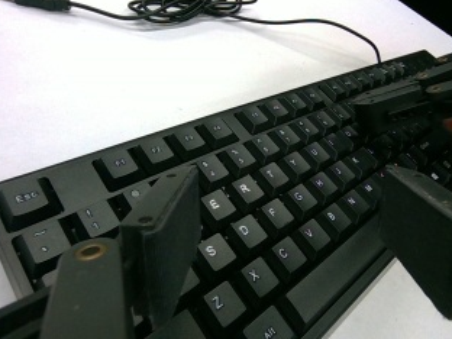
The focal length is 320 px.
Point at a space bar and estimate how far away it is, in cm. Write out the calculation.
Pixel: (317, 291)
Edge pixels: (323, 263), (347, 286)
Size in pixels = sqrt((347 - 323)^2 + (286 - 263)^2) = 33 px
Actual size: about 1.5 cm
Distance from the camera = focal length * actual size / size in pixels = 320 * 1.5 / 33 = 14.5 cm
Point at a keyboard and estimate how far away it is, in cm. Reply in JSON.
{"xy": [291, 252], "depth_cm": 14.8}
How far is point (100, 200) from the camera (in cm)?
13.4
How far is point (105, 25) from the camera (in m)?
0.247
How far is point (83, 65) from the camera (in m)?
0.210
